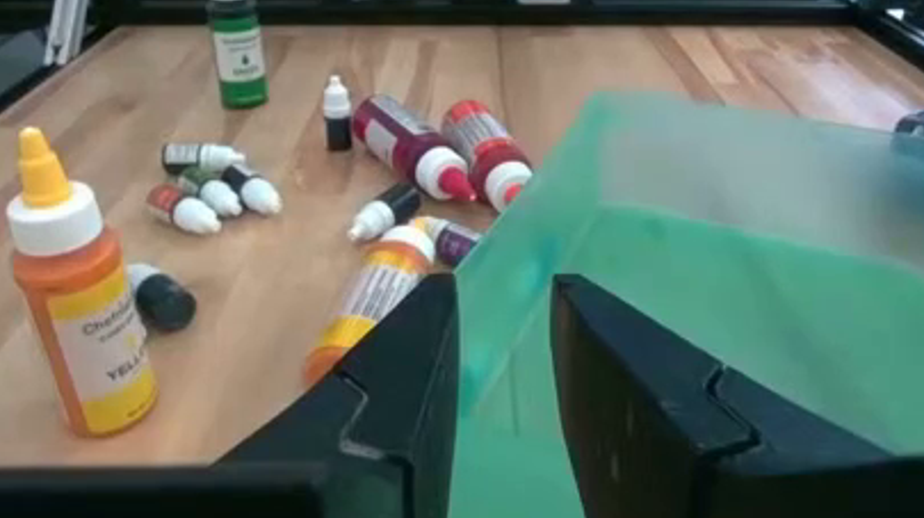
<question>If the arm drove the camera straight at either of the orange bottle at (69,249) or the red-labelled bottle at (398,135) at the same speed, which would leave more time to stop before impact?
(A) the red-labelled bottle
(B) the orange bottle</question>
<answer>A</answer>
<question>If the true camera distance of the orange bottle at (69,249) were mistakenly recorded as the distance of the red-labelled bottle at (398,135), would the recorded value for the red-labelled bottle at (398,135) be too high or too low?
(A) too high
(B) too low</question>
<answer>B</answer>
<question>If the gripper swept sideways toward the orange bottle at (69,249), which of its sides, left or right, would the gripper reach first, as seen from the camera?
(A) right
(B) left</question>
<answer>A</answer>
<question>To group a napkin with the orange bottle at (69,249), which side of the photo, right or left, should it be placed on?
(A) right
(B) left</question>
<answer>B</answer>
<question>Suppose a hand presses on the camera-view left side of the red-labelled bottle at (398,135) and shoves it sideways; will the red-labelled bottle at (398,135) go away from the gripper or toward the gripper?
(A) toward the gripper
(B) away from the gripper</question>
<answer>A</answer>
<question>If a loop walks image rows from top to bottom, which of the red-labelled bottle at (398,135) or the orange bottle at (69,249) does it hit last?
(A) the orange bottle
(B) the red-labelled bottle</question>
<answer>A</answer>
